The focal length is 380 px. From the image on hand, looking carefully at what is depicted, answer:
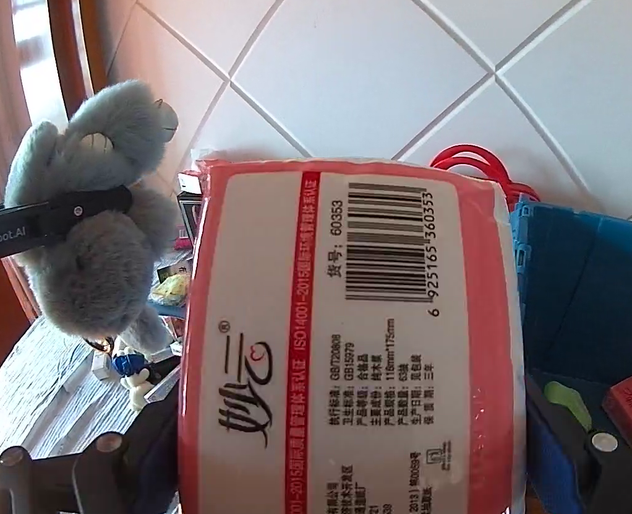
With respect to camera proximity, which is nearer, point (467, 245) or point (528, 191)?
point (467, 245)

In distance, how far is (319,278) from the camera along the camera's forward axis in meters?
0.093

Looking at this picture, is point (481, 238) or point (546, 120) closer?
point (481, 238)

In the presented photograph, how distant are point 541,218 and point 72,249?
51.8cm

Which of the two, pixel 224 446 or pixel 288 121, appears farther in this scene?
pixel 288 121

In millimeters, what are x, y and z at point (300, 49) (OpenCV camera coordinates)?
(-43, -446, 736)

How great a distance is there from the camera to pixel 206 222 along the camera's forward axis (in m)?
0.100

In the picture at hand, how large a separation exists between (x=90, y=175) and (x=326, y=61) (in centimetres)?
67.6

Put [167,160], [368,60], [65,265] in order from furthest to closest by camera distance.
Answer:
[167,160]
[368,60]
[65,265]

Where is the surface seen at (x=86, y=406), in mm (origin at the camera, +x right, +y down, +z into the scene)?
(-464, 290, 616)

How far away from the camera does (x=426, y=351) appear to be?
0.284ft

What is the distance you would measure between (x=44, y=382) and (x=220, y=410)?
0.882 meters

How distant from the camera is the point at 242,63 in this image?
80.6cm

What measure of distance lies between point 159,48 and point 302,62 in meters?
0.441

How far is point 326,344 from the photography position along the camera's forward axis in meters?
0.088

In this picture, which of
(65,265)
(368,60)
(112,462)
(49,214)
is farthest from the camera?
(368,60)

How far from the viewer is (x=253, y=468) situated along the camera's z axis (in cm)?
7.8

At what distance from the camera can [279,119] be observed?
2.794ft

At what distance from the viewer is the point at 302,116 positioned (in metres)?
0.823

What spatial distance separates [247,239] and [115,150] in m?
0.143

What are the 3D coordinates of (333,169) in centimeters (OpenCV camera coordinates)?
(0.5, -2.4, 10.3)

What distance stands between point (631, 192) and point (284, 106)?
2.596 feet

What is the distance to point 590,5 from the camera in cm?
43.6
